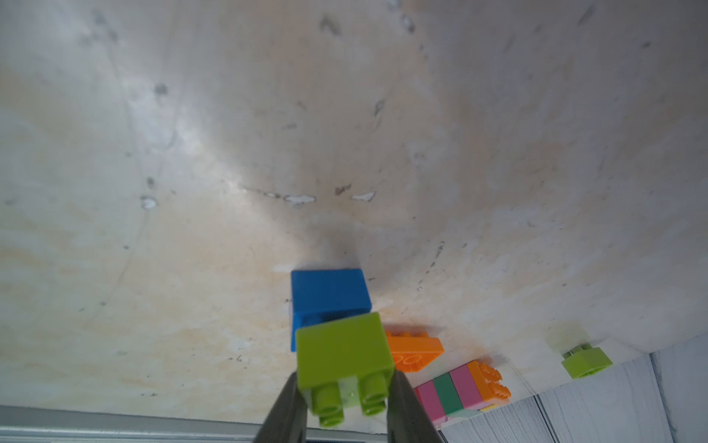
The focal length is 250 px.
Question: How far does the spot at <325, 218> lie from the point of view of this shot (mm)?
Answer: It's roughly 90 mm from the lens.

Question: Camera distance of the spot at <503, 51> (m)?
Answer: Roughly 0.065 m.

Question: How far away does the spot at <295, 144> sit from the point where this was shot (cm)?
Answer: It's roughly 7.0 cm from the lens.

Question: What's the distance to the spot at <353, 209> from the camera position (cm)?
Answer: Close to 9.0 cm.

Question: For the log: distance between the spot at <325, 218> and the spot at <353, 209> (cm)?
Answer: Around 1.0 cm, point to point.

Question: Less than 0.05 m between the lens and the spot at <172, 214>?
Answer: nope

